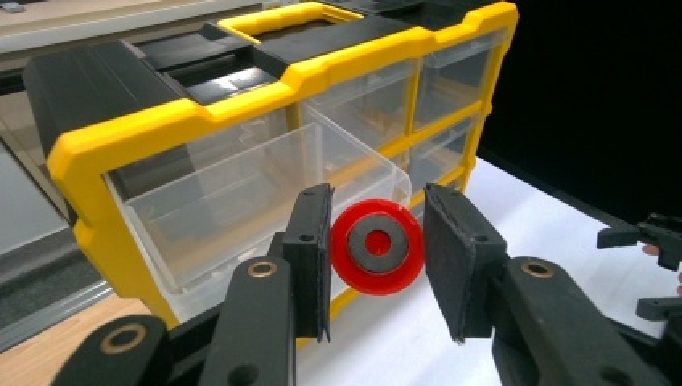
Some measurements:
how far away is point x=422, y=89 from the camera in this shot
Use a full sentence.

The estimated depth of point x=422, y=89 from the camera is 0.315 m.

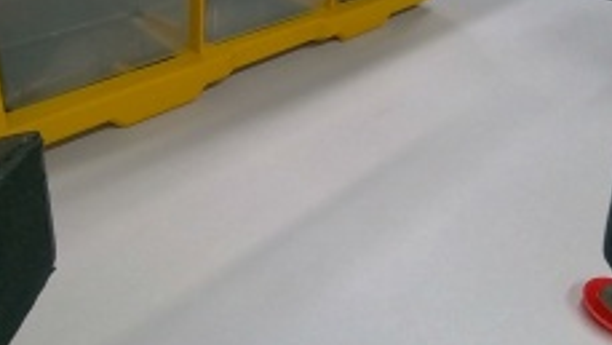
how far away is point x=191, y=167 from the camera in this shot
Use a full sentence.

The estimated depth of point x=191, y=167 from the camera is 0.293 m.

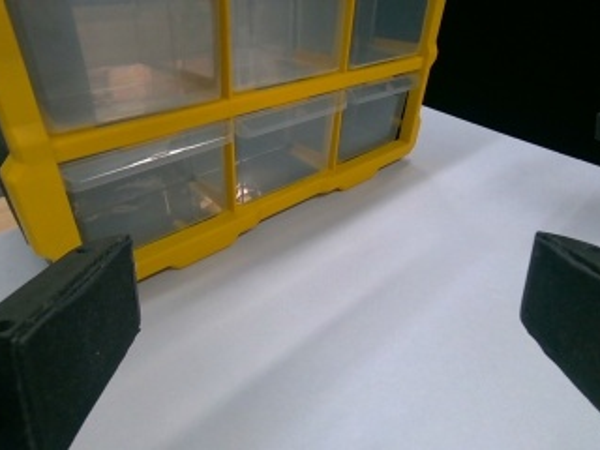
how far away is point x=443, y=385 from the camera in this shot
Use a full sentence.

The estimated depth of point x=443, y=385 from the camera is 0.250 m.

